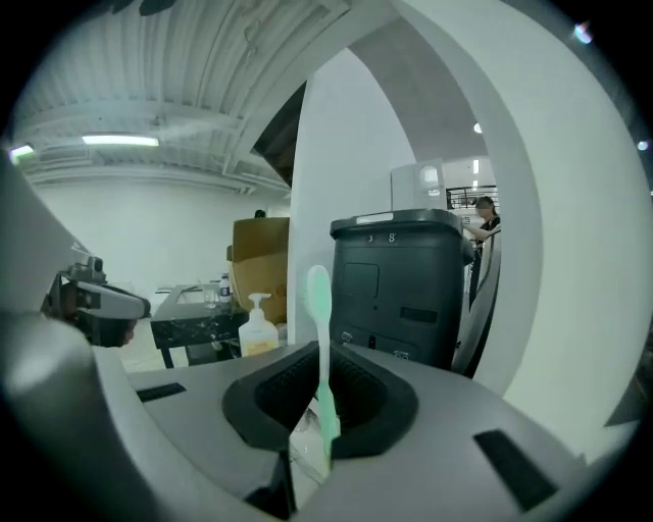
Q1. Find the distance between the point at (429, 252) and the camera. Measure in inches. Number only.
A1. 17.0

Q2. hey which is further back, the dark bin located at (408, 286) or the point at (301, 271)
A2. point at (301, 271)

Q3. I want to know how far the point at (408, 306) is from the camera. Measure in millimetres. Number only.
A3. 460

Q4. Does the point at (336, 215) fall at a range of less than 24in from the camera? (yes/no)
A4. no

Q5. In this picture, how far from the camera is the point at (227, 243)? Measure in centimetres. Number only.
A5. 282.9

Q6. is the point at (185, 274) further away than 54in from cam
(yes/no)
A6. yes

